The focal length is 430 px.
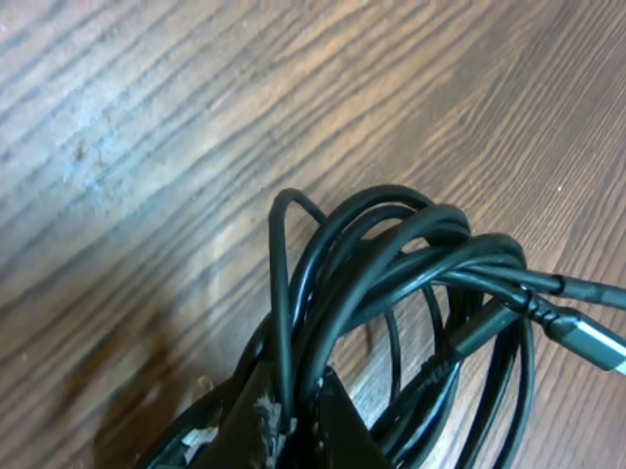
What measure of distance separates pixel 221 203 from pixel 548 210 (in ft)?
0.567

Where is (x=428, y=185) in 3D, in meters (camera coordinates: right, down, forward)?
(0.051, -0.022, 0.190)

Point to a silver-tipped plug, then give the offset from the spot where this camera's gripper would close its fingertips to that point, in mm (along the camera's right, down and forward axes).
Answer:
(605, 345), offset (80, -4, 17)

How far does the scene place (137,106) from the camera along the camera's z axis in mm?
139

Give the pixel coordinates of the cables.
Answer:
[408,261]

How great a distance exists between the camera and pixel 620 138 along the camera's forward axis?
253 millimetres

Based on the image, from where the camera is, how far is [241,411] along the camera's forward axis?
0.226 ft

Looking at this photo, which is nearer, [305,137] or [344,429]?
[344,429]

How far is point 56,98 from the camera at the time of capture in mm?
129

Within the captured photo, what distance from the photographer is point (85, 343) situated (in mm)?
130

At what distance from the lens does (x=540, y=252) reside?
22.0 cm

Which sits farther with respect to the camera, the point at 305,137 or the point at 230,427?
the point at 305,137

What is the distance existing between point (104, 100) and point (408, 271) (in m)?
0.109

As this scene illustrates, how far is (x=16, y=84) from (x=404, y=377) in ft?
0.578

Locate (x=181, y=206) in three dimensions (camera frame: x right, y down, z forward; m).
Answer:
(-0.045, -0.010, 0.144)

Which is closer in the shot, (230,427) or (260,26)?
(230,427)

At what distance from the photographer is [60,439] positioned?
12.6 centimetres

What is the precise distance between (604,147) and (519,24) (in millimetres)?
89

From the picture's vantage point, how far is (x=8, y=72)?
0.406 ft

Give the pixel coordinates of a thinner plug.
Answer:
(616,300)
